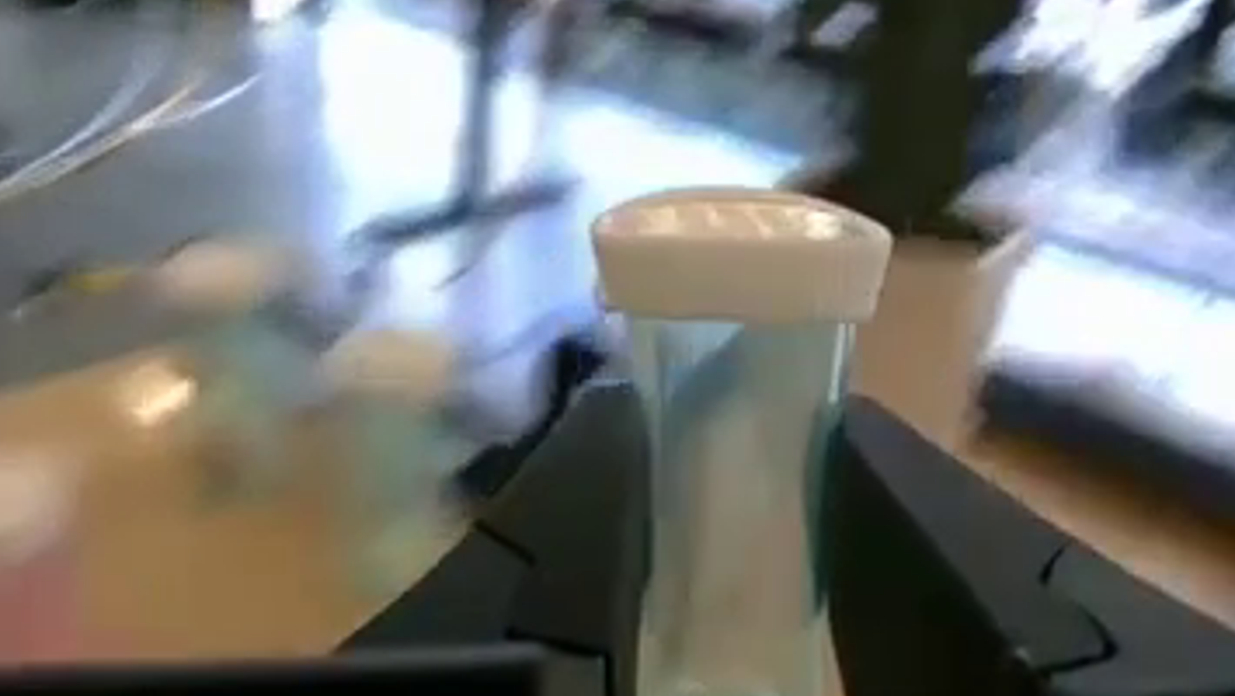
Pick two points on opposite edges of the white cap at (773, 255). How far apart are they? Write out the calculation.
Real span ≈ 2.5 cm
Edge pixels: (596, 255), (888, 255)
Span in the image = 888 - 596 = 292 px
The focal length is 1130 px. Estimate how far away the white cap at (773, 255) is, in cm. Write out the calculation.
Distance from the camera = focal length × real span / span in the image = 1130 × 2.5 / 292 = 9.7 cm
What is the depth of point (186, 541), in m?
0.28
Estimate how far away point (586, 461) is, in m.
0.09
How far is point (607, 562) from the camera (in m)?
0.07
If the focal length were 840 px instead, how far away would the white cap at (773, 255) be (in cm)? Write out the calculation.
Distance from the camera = focal length × real span / span in the image = 840 × 2.5 / 292 = 7.2 cm
